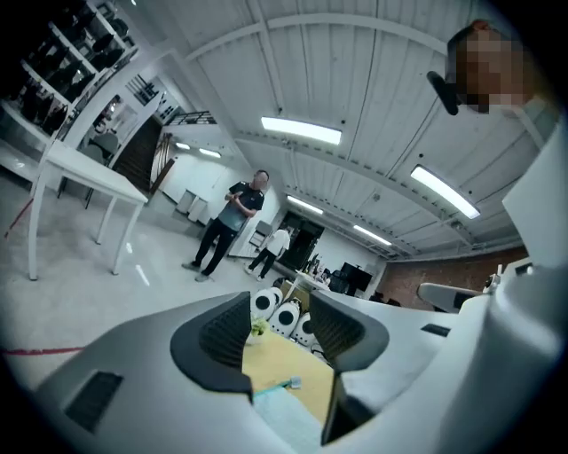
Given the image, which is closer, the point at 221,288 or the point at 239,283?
the point at 221,288

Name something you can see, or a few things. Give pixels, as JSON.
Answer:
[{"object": "pouch", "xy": [284, 417]}]

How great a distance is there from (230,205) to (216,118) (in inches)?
86.52

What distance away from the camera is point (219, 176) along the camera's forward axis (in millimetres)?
4157

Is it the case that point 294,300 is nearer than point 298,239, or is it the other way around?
point 294,300

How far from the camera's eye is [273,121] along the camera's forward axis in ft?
5.388

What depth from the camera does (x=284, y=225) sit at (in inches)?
228.45

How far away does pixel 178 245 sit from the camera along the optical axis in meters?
2.208

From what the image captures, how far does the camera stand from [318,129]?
1.458 metres

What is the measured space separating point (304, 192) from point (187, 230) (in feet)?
12.120

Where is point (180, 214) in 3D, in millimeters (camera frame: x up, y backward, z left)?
(423, -3726, 3284)

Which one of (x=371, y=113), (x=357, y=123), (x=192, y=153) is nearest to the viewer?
(x=371, y=113)

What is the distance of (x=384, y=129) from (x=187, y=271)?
10.906 ft

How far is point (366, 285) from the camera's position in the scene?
4407mm

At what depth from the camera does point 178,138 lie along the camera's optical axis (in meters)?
4.109

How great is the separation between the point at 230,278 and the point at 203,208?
8.858 ft

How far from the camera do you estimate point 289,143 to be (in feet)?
6.979

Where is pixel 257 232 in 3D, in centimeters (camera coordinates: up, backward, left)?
(-15.1, -359.7, 67.0)
